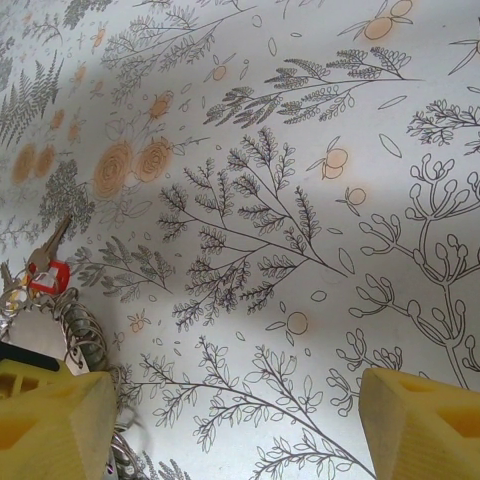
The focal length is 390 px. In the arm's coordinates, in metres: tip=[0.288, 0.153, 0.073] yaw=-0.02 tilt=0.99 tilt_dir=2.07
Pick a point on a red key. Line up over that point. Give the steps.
Red key: at (48, 277)
Where the gripper would land: (338, 388)
Offset right in the image ≈ -0.203 m
Offset up in the image ≈ 0.076 m
Image right, in the arm's axes = (cos(yaw), sin(yaw)) = (cos(-0.02), sin(-0.02)) = (1.000, -0.020)
Image up, in the arm's axes = (-sin(yaw), cos(yaw)) = (0.020, 1.000)
Move = offset right × image right + offset up × image up = -0.203 × (1.000, -0.020) + 0.076 × (0.020, 1.000) = (-0.201, 0.080) m
New position = tip + move = (0.288, 0.153) + (-0.201, 0.080) = (0.087, 0.233) m
Length of the move = √((-0.201)² + 0.080²) = 0.216 m
Lined up to begin with (within 0.02 m)? 0.216 ≥ 0.02, so no
